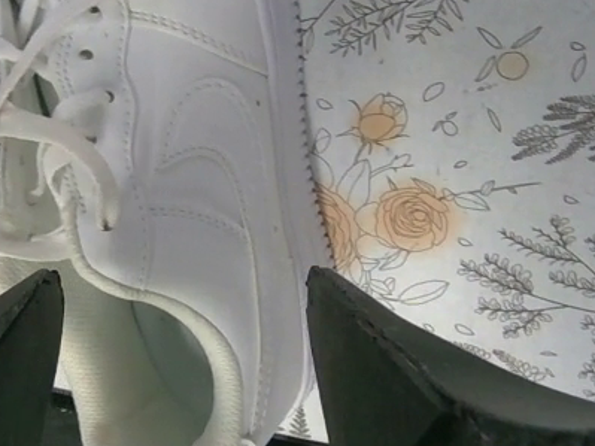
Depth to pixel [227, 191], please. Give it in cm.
Seen from the camera, pixel [227, 191] lies at a depth of 19.9 centimetres.
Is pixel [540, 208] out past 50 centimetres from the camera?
no
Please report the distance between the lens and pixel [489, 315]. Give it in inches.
In this image, the depth of pixel [489, 315] is roughly 10.1 inches.
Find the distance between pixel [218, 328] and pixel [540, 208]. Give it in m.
The real-world distance between pixel [218, 328] and pixel [540, 208] is approximately 0.119 metres.
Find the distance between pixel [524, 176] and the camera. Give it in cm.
The distance from the camera to pixel [524, 176] is 23.3 centimetres.
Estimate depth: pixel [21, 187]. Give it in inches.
From the lens, pixel [21, 187] is about 7.2 inches away.
